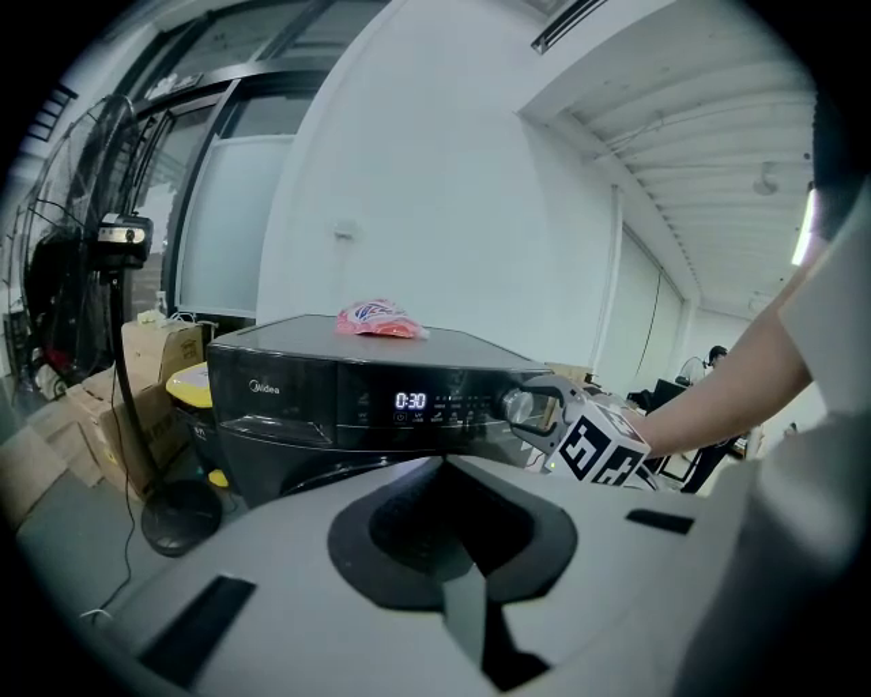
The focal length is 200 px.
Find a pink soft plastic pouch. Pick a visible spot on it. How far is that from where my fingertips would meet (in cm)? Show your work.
Where the fingertips would meet: at (452, 444), depth ≈ 11.0 cm
Pink soft plastic pouch: at (380, 319), depth ≈ 45.9 cm
Forward = object depth - fingertip depth = 45.9 - 11.0 = 34.9 cm
Right of the fingertips ≈ -14.1 cm
Down from the fingertips ≈ -12.5 cm
Total distance = √(forward² + right² + down²) = √(34.9² + (-14.1)² + (-12.5)²) = 39.7 cm
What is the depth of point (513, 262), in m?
1.078
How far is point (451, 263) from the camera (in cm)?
98.2
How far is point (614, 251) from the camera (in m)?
1.303
